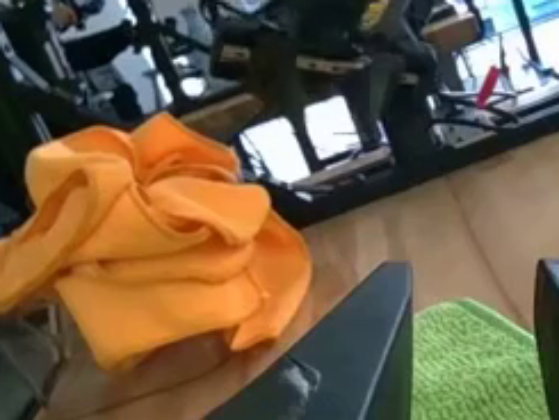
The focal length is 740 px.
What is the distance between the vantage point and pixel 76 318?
1.756 feet

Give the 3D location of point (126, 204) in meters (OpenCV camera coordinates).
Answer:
(-0.099, -0.005, 0.529)

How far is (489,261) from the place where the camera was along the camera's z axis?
53.6 centimetres

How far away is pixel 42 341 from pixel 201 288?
151 millimetres

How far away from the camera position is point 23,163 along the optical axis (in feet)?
2.612

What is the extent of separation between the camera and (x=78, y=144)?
65.8cm

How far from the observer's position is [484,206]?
0.642m

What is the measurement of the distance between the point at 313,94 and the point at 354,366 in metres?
0.562

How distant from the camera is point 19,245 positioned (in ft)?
1.909

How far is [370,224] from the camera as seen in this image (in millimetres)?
724

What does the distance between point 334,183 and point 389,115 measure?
0.105 meters

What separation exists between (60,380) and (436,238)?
327 millimetres

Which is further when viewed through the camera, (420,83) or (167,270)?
(420,83)

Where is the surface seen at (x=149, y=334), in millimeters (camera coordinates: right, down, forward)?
(-83, 82, 522)

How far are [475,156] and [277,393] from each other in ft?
2.395

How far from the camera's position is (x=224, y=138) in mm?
1981

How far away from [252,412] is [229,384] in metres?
0.497

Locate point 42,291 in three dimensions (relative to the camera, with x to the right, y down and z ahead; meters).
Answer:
(-0.158, 0.054, 0.549)

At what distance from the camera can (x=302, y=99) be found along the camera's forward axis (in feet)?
1.944
